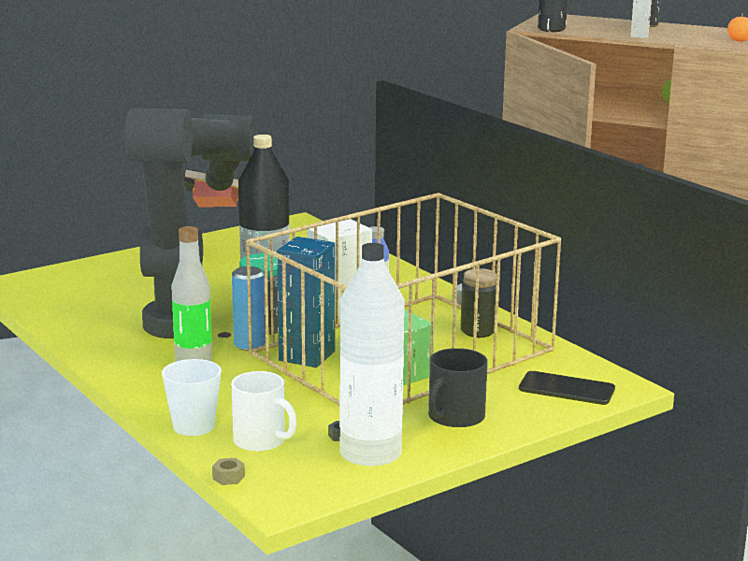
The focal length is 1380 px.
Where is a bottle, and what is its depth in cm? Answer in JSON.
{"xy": [371, 363], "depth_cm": 187.1}
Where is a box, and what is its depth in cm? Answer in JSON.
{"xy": [317, 262], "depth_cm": 216.5}
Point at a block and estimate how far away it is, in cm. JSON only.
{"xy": [214, 195], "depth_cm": 273.1}
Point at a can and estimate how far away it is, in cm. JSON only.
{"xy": [242, 308], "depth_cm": 225.7}
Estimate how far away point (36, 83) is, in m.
4.172
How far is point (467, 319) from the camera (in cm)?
234.0
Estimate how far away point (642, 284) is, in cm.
243.8
